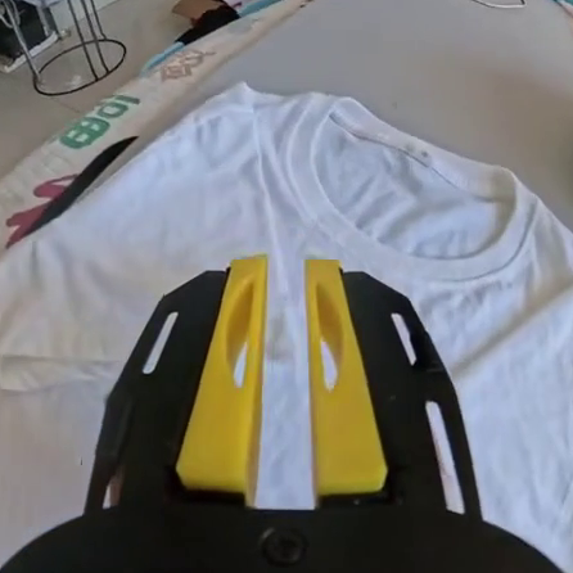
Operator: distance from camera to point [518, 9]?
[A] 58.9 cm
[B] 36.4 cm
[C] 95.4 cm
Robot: A
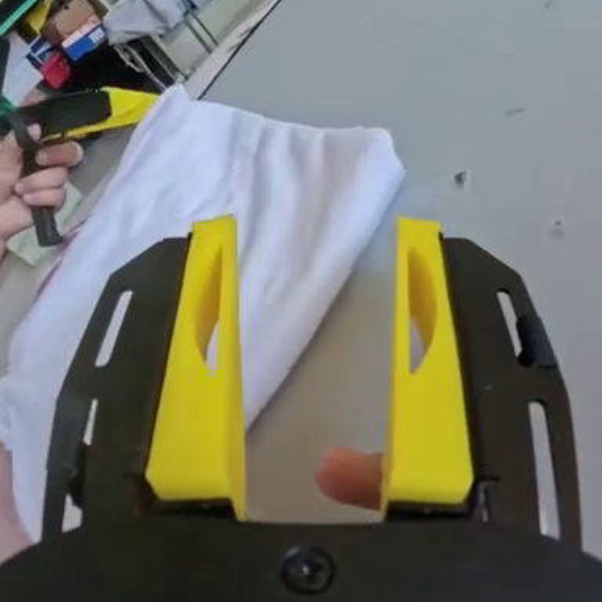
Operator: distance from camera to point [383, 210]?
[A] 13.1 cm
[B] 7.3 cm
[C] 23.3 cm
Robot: C
